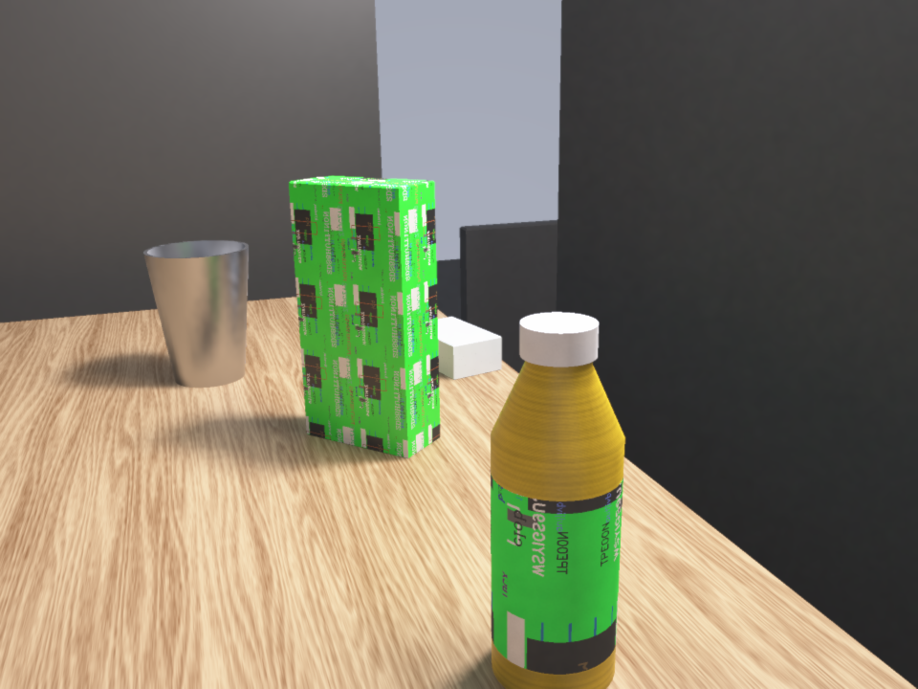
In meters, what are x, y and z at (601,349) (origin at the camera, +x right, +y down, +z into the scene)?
(0.176, 0.006, 1.049)

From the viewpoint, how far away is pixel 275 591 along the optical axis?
0.426 m

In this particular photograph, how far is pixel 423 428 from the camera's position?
0.588m

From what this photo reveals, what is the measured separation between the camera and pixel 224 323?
0.710m

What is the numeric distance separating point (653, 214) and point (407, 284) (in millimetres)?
440

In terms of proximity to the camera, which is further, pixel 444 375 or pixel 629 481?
pixel 444 375

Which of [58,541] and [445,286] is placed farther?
[445,286]

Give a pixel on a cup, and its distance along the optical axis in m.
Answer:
(202, 308), 0.696 m

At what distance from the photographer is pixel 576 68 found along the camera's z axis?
1035mm

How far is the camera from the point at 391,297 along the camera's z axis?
54.8 centimetres

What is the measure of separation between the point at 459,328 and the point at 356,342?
21.1 centimetres

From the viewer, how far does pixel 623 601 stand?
41.4 cm

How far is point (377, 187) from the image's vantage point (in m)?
0.532

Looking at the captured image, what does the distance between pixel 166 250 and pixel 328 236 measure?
24.5 cm

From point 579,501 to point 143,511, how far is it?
306 mm

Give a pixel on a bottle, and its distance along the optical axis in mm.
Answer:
(556,514), 320 mm

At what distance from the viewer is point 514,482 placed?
12.75 inches

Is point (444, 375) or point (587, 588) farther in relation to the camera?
point (444, 375)

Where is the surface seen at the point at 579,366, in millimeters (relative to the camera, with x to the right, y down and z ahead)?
(45, 8, 319)
